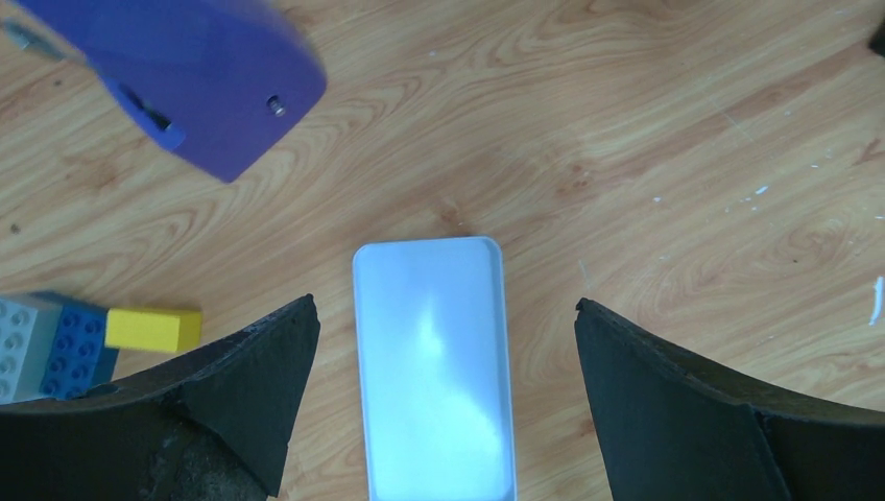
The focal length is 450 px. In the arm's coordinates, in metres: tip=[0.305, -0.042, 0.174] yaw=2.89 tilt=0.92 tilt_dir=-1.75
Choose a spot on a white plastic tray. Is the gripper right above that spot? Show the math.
White plastic tray: pixel (428, 282)
Spot straight below the gripper: (465, 286)
Error right in the picture ~ -0.026 m
Error up in the picture ~ 0.002 m
Picture right, in the arm's axes = (cos(yaw), sin(yaw)) = (cos(2.89), sin(2.89)) = (-0.969, 0.249)
Picture up, in the arm's axes = (-sin(yaw), cos(yaw)) = (-0.249, -0.969)
Move = error right * picture right + error up * picture up = -0.026 * (-0.969, 0.249) + 0.002 * (-0.249, -0.969) = (0.025, -0.008) m
Goal = tip + move = (0.305, -0.042) + (0.025, -0.008) = (0.330, -0.050) m
Distance to move = sqrt(0.025**2 + (-0.008)**2) = 0.026 m
Lined up (within 0.02 m)? 0.026 >= 0.02, so no
